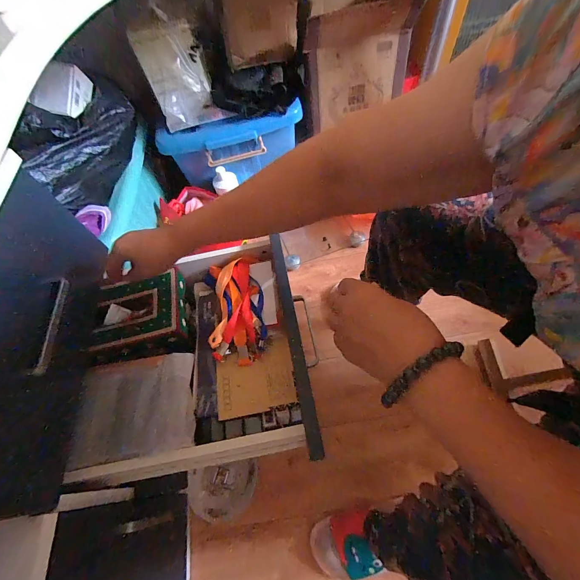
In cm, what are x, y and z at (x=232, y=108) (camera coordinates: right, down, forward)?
(-16.4, -51.4, 80.6)

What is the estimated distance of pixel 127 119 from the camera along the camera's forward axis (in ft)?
2.412

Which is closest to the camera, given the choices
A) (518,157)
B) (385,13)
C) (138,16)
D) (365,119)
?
(518,157)

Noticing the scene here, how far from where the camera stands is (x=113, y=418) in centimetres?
41.3

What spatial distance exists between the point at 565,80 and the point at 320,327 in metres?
0.742

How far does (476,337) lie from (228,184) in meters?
0.825

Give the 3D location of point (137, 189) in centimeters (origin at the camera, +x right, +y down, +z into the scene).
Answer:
(-44.3, -29.3, 82.7)

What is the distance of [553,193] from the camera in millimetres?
202

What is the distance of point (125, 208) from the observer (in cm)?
78.2

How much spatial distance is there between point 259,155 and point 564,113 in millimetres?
806

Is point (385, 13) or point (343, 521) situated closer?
point (343, 521)

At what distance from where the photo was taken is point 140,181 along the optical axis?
0.844m

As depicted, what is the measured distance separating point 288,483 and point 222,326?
18.04 inches

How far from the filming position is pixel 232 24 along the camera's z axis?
2.216 feet

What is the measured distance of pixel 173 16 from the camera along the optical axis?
64.5 cm

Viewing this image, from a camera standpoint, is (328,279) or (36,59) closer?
(36,59)

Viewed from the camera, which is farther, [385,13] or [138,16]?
[385,13]

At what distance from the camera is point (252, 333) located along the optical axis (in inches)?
17.98

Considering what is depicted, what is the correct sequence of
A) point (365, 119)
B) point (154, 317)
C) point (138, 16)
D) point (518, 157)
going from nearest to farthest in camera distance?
point (518, 157)
point (365, 119)
point (154, 317)
point (138, 16)

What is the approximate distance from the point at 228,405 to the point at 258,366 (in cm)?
6.9

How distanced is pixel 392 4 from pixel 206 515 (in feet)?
4.014

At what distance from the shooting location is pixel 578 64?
151 millimetres

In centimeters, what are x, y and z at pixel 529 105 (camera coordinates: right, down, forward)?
(14.2, -11.0, 17.4)
